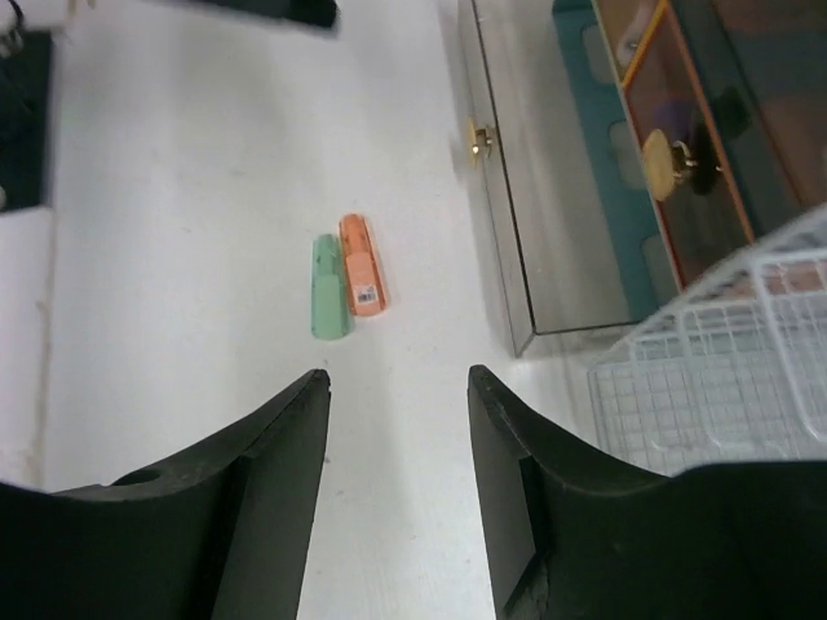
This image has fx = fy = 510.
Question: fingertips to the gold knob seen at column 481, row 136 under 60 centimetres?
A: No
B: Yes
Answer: B

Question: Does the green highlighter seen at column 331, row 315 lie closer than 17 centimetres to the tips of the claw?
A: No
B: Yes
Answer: A

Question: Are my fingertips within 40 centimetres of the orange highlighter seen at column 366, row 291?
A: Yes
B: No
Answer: A

